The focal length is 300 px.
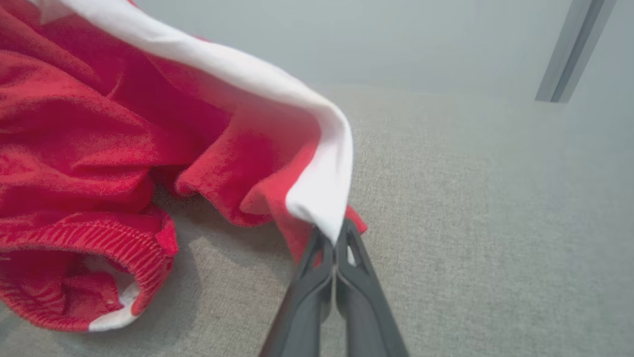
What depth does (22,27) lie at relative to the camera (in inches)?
4.82

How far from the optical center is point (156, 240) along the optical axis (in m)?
0.132

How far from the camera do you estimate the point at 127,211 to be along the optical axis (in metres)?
0.147

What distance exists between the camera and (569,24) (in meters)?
0.502

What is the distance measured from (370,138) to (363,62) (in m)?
0.453

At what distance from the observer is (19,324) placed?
0.538 ft

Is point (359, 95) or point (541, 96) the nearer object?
point (359, 95)

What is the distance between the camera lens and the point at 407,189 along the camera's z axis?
0.211 meters

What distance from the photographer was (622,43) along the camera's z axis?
0.489m

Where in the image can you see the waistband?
(66,251)

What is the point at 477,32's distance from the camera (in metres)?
0.559

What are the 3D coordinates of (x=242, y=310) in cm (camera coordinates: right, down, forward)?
(-3.9, 6.9, 15.5)

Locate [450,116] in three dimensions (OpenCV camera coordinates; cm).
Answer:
(13.2, -6.1, 29.8)

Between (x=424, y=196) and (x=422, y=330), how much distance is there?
0.094m

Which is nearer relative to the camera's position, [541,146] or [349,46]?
[541,146]

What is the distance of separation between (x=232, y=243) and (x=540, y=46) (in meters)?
0.636

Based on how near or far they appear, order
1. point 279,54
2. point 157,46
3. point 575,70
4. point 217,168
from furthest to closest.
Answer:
point 279,54 → point 575,70 → point 217,168 → point 157,46

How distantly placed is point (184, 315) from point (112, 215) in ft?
0.206
